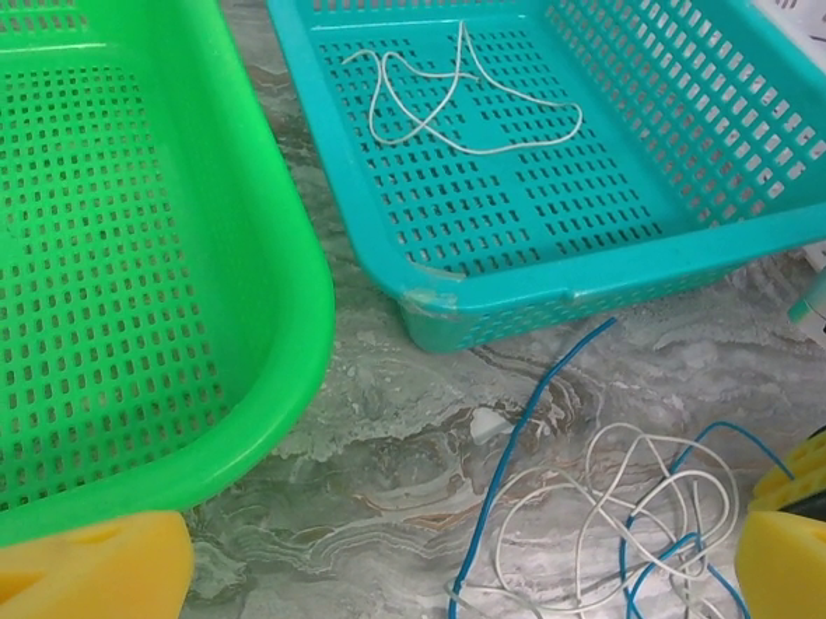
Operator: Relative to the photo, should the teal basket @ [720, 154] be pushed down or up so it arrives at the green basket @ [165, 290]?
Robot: down
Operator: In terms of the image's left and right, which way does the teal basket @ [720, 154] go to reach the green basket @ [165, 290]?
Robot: left
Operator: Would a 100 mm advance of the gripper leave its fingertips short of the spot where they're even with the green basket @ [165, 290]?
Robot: yes
